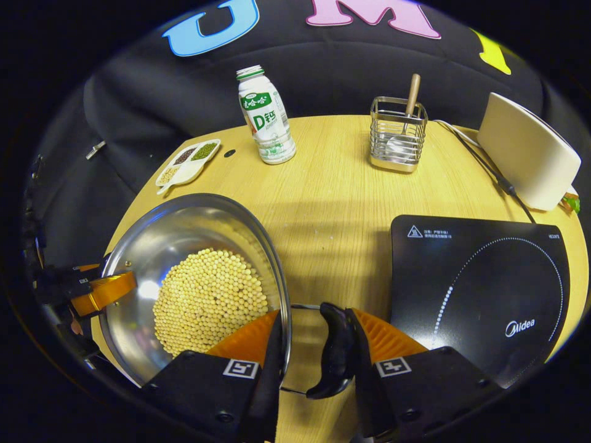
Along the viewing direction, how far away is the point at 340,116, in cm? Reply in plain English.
42.6 cm.
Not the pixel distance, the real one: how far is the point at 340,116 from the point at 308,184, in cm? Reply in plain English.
I get 28.8 cm.
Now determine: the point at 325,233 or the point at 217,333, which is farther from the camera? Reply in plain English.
I'd go with the point at 325,233.
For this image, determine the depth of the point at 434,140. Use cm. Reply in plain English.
The depth is 30.0 cm.
